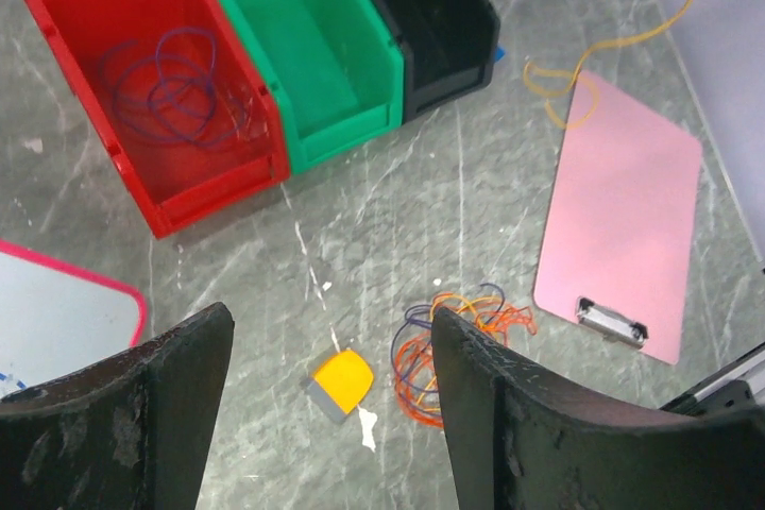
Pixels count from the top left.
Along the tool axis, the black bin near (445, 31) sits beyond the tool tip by 41 centimetres.
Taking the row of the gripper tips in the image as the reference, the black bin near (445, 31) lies above it.
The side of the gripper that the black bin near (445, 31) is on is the right.
